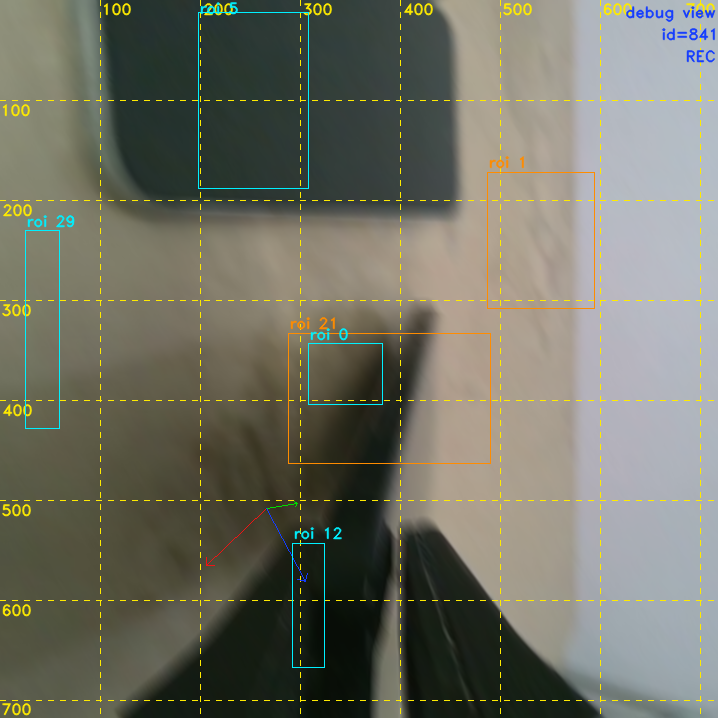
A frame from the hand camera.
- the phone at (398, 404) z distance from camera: 12.5 centimeters
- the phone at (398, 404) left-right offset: Right 0.7 centimeters
